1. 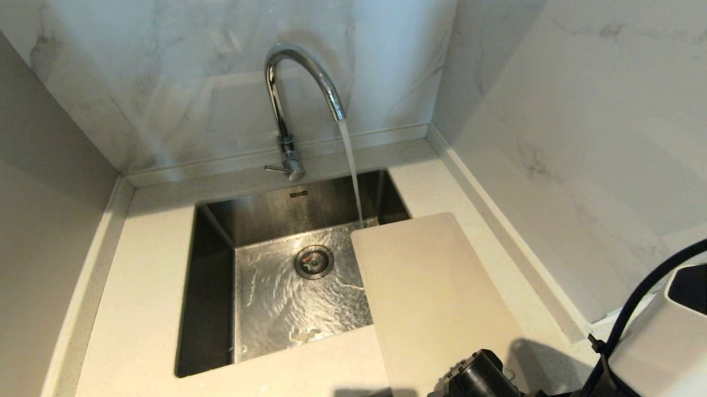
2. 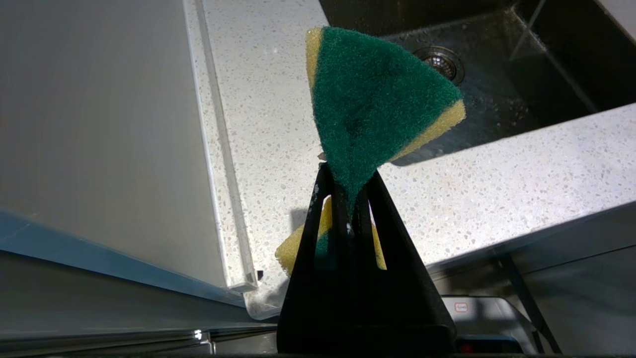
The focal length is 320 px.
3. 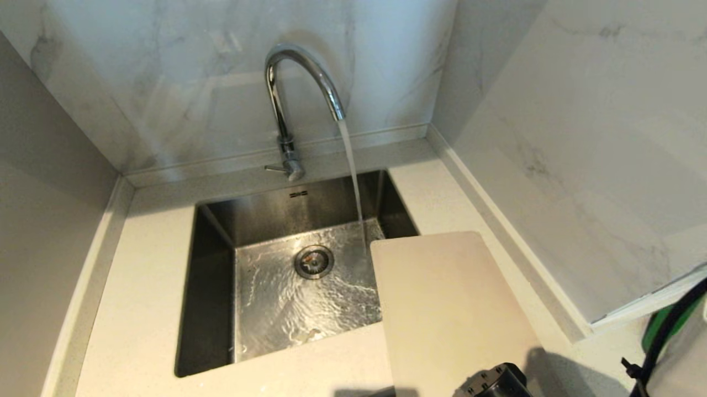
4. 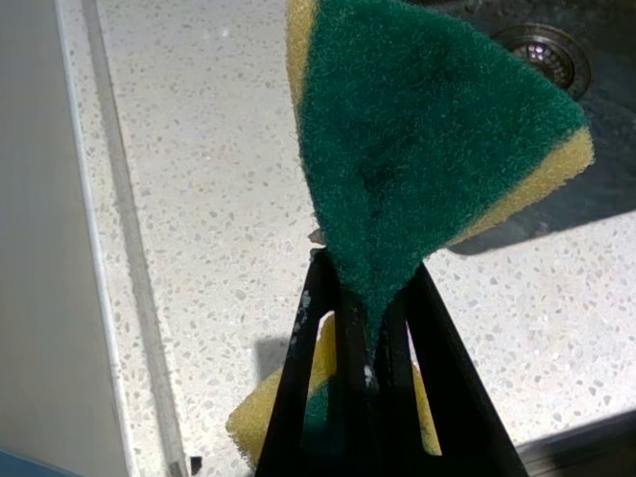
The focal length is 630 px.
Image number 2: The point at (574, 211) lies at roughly 30.6 cm from the camera.
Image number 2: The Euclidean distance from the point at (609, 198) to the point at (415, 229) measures 19.6 cm.
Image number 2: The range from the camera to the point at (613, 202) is 30.9 cm.
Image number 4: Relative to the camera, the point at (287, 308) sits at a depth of 31.8 cm.
